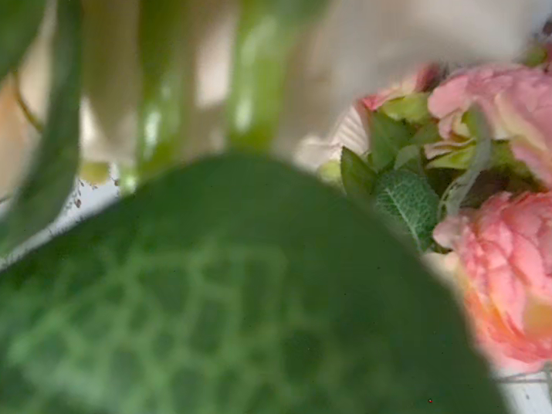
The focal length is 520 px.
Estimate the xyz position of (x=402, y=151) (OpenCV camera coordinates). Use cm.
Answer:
(6.3, -2.8, 29.7)

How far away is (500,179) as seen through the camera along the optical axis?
0.267 meters

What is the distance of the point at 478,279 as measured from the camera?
24.6 centimetres

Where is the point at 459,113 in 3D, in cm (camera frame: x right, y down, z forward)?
(8.2, -4.1, 26.9)

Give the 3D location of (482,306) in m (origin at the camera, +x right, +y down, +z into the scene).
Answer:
(0.083, 0.039, 0.248)

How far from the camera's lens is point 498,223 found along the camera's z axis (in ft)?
0.810

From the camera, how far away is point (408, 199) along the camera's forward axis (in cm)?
28.3

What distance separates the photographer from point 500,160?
265 millimetres

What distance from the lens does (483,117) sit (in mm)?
261

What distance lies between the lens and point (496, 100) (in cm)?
25.9

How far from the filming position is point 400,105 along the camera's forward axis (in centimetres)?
29.9

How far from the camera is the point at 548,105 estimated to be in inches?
10.05
